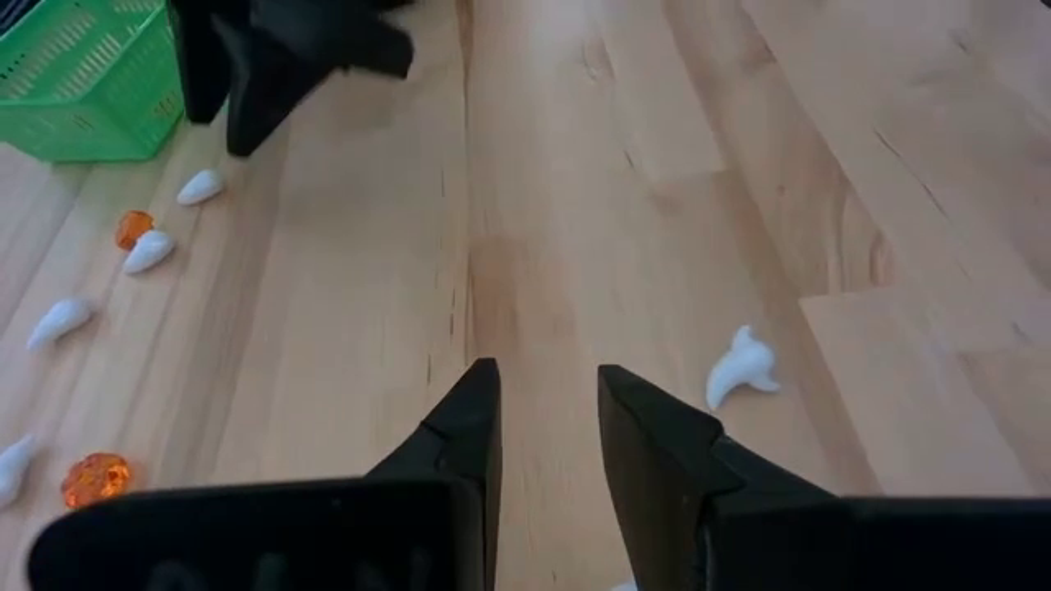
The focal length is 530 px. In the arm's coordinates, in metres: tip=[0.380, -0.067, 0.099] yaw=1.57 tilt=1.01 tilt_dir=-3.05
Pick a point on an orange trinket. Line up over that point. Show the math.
Orange trinket: pixel (96, 481)
Spot straight below the gripper: (601, 523)
Error right in the image ≈ -0.204 m
Error up in the image ≈ 0.021 m
Image right, in the arm's axes = (cos(yaw), sin(yaw)) = (cos(1.57), sin(1.57)) = (0.001, 1.000)
Image up, in the arm's axes = (-sin(yaw), cos(yaw)) = (-1.000, 0.001)
Move = error right × image right + error up × image up = -0.204 × (0.001, 1.000) + 0.021 × (-1.000, 0.001) = (-0.021, -0.204) m
Goal = tip + move = (0.380, -0.067) + (-0.021, -0.204) = (0.359, -0.271) m
Length of the move = √((-0.021)² + (-0.204)²) = 0.205 m
Lined up before the move (within 0.02 m)? 0.205 ≥ 0.02, so no
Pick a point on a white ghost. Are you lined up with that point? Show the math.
White ghost: pixel (743, 368)
Spot straight below the gripper: (601, 523)
Error right in the image ≈ 0.059 m
Error up in the image ≈ 0.050 m
Image right, in the arm's axes = (cos(yaw), sin(yaw)) = (cos(1.57), sin(1.57)) = (0.001, 1.000)
Image up, in the arm's axes = (-sin(yaw), cos(yaw)) = (-1.000, 0.001)
Move = error right × image right + error up × image up = 0.059 × (0.001, 1.000) + 0.050 × (-1.000, 0.001) = (-0.050, 0.059) m
Goal = tip + move = (0.380, -0.067) + (-0.050, 0.059) = (0.330, -0.008) m
Length of the move = √((-0.050)² + 0.059²) = 0.077 m
Lined up (within 0.02 m)? 0.077 ≥ 0.02, so no
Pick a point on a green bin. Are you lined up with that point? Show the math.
Green bin: pixel (78, 99)
Spot straight below the gripper: (601, 523)
Error right in the image ≈ -0.269 m
Error up in the image ≈ 0.218 m
Image right, in the arm's axes = (cos(yaw), sin(yaw)) = (cos(1.57), sin(1.57)) = (0.001, 1.000)
Image up, in the arm's axes = (-sin(yaw), cos(yaw)) = (-1.000, 0.001)
Move = error right × image right + error up × image up = -0.269 × (0.001, 1.000) + 0.218 × (-1.000, 0.001) = (-0.218, -0.269) m
Goal = tip + move = (0.380, -0.067) + (-0.218, -0.269) = (0.162, -0.336) m
Length of the move = √((-0.218)² + (-0.269)²) = 0.346 m
Lined up (within 0.02 m)? 0.346 ≥ 0.02, so no
